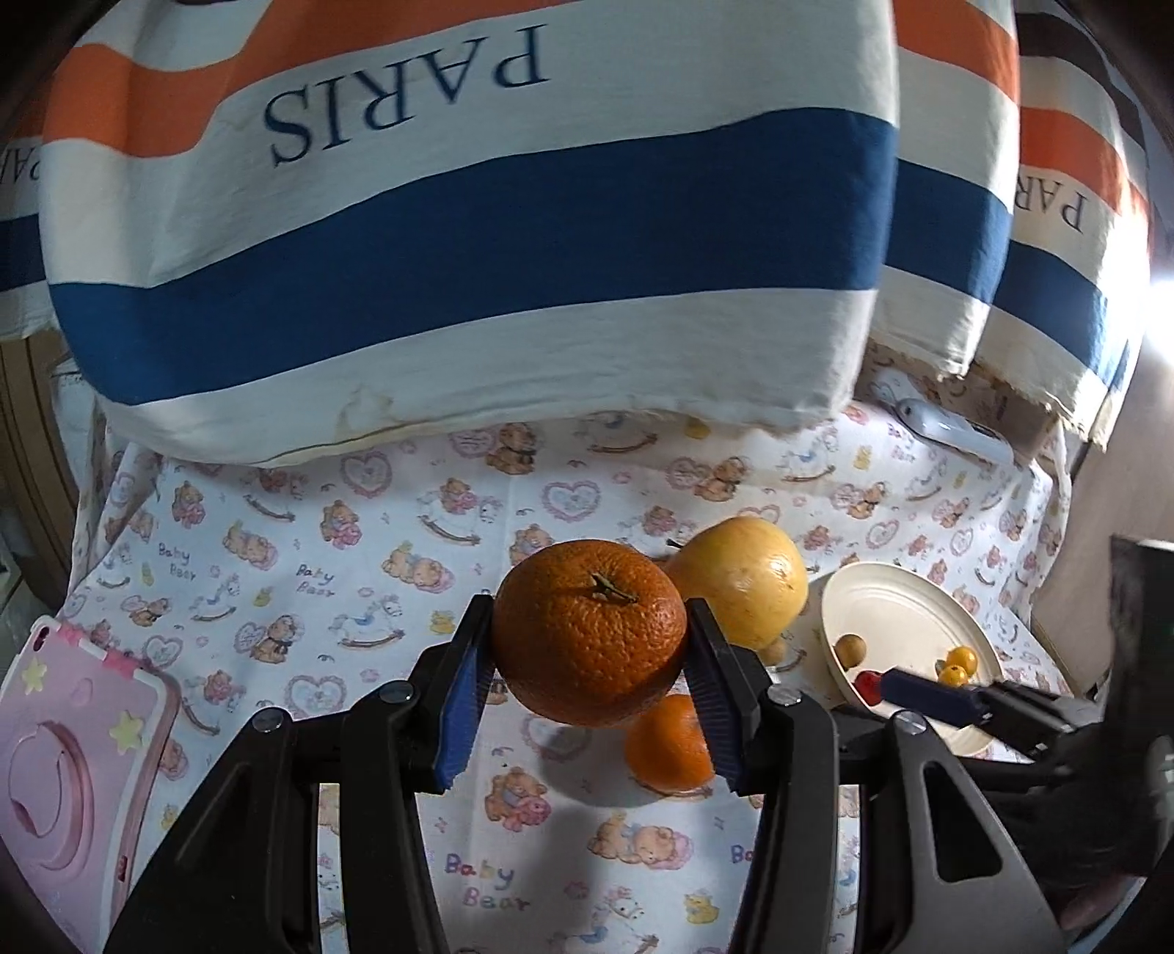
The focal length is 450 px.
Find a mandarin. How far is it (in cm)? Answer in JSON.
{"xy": [588, 621], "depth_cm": 9.5}
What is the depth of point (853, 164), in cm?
9.8
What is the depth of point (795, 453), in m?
0.269
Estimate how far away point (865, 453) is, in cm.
27.2
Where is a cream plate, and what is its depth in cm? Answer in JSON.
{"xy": [907, 621], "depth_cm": 29.8}
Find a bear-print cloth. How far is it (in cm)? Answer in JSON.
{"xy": [299, 588], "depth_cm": 25.0}
